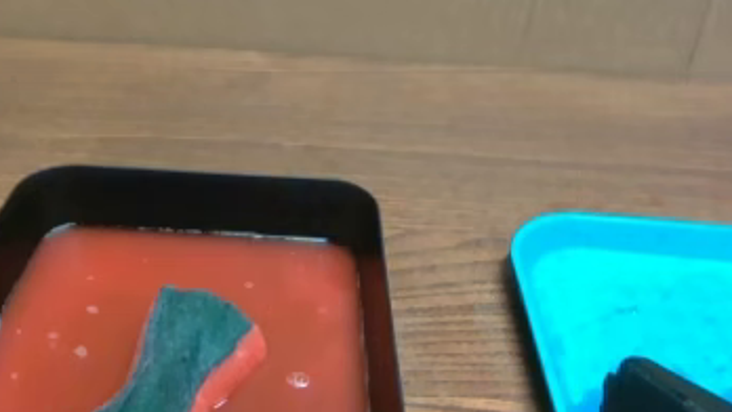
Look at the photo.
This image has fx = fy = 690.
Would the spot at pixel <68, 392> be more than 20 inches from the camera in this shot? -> no
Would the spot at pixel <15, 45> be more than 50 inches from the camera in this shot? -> no
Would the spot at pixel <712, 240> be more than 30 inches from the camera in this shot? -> no
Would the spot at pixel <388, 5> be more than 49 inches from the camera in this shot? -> no
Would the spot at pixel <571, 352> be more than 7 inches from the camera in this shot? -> yes
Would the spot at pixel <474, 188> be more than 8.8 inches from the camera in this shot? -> yes
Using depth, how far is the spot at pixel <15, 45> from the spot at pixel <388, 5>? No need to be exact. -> about 13 inches
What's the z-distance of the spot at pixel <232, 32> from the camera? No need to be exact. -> about 24 inches
